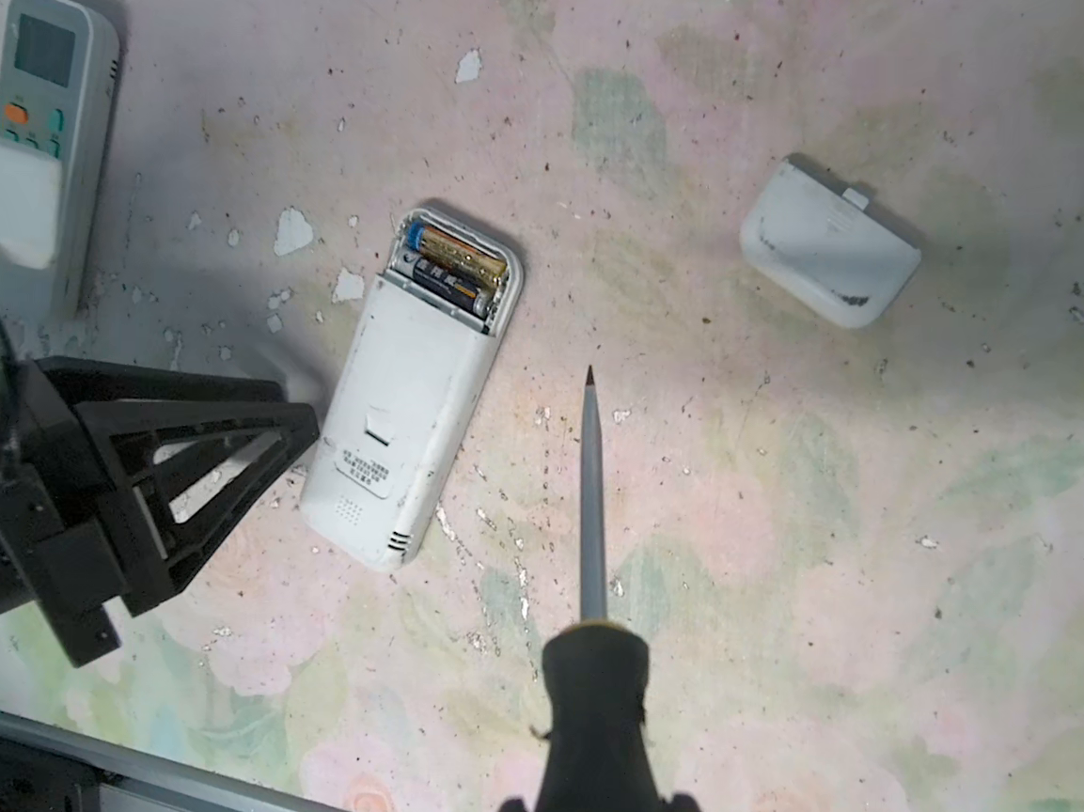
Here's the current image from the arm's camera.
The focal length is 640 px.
Operator: How long would the small white cover plate be if I held it up to a ruler in millimetres? Number only.
Robot: 53
Operator: What's the depth to the small white cover plate in millimetres? Number only.
Robot: 206
